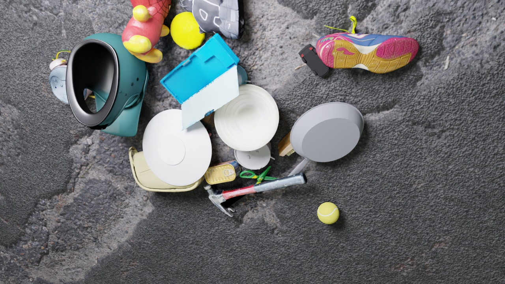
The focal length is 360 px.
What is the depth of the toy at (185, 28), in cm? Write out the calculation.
Edge pixels: (176, 15), (196, 48)
Physical span: about 10.0 cm
Span in pixels = sqrt((196 - 176)^2 + (48 - 15)^2) = 39 px
Depth = focal length * physical span / span in pixels = 360 * 10.0 / 39 = 92.3 cm
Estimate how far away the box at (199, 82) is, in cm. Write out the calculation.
Edge pixels: (217, 33), (182, 129)
Physical span: about 27.0 cm
Span in pixels = sqrt((217 - 182)^2 + (129 - 33)^2) = 102 px
Depth = focal length * physical span / span in pixels = 360 * 27.0 / 102 = 95.3 cm
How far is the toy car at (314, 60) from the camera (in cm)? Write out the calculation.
Edge pixels: (303, 47), (325, 75)
Physical span: about 8.9 cm
Span in pixels = sqrt((325 - 303)^2 + (75 - 47)^2) = 36 px
Depth = focal length * physical span / span in pixels = 360 * 8.9 / 36 = 89.0 cm
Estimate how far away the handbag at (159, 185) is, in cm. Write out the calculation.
Edge pixels: (128, 149), (202, 181)
Physical span: about 25.4 cm
Span in pixels = sqrt((202 - 128)^2 + (181 - 149)^2) = 81 px
Depth = focal length * physical span / span in pixels = 360 * 25.4 / 81 = 112.9 cm
